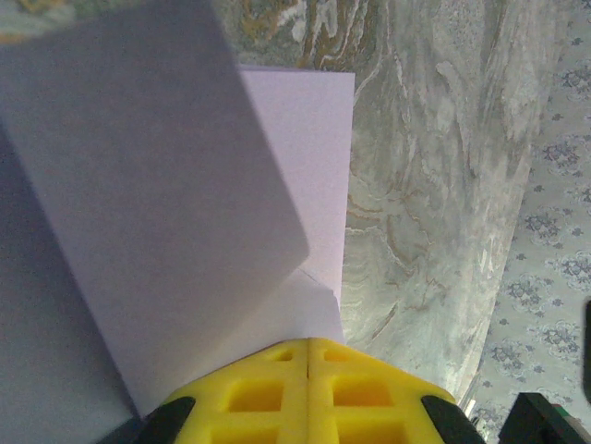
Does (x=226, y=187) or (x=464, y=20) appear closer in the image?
(x=226, y=187)

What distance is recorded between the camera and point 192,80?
5.4cm

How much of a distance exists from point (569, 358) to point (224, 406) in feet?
2.192

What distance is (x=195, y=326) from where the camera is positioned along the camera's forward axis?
0.212 feet

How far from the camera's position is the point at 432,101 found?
141 mm

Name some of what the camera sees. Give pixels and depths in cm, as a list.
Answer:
- paper (166,186): 5.5 cm

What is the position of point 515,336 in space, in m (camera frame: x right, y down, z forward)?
(0.355, 0.187, 0.590)

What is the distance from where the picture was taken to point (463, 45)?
15.6 cm

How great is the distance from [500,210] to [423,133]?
272 mm

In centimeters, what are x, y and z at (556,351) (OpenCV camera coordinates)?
(39.9, 20.0, 55.8)

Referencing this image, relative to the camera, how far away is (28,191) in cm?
4.1

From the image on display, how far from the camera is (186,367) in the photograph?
0.066m

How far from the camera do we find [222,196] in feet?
0.207

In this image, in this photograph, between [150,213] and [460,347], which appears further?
[460,347]

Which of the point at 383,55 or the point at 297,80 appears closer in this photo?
the point at 297,80

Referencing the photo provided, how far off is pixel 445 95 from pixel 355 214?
0.080 meters

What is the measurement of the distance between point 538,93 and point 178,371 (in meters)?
0.481

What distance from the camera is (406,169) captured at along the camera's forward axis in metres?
0.135
